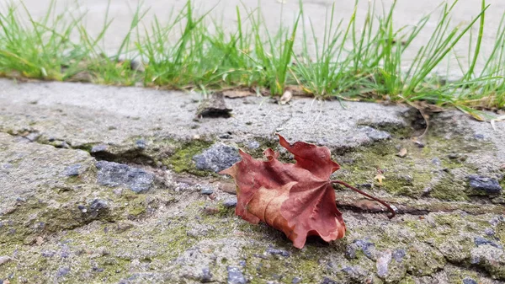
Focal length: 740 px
The leaf stem length, in centimeters? Use a full sentence. The true length of the leaf stem, not its pixel size, is 3 centimetres.
Order the brown maple leaf at [290, 193] and the small stone in concrete at [124, 176] by distance to the camera: which is closest? Use a full sentence. From the camera's viewpoint, the closer of the brown maple leaf at [290, 193] and the small stone in concrete at [124, 176] is the brown maple leaf.
I'm wondering how far the small stone in concrete at [124, 176] is from the leaf stem at [367, 195]. Answer in centimeters. Use a full sentence. The leaf stem at [367, 195] and the small stone in concrete at [124, 176] sit about 11 centimetres from each other.
